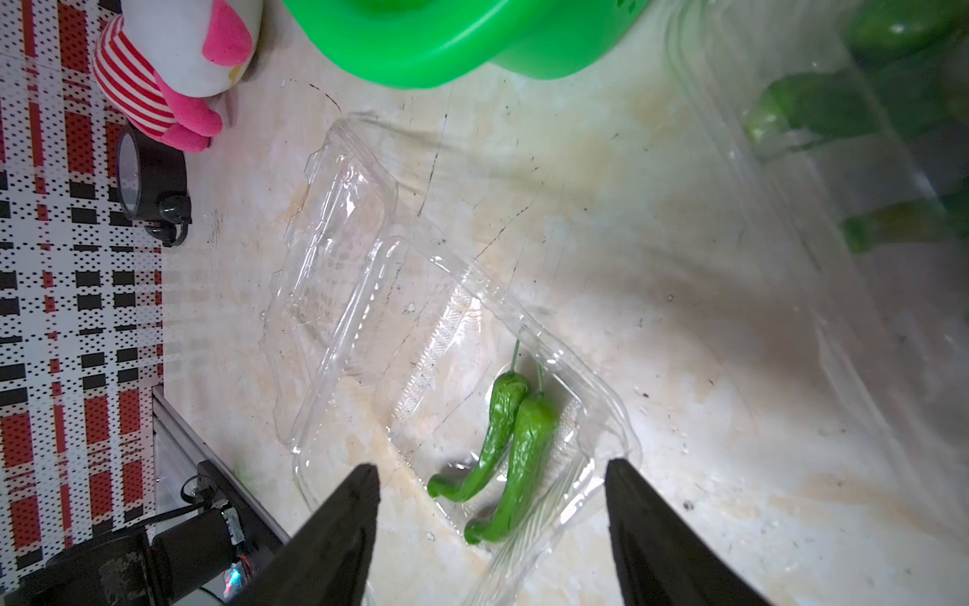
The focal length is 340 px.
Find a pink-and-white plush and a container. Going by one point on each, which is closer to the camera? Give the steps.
Pink-and-white plush: at (173, 51), depth ≈ 25.6 cm
Container: at (398, 43), depth ≈ 8.7 cm
Comparison: 8.7 < 25.6
Closer: container
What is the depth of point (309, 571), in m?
0.062
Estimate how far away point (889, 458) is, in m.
0.111
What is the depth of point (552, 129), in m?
0.166
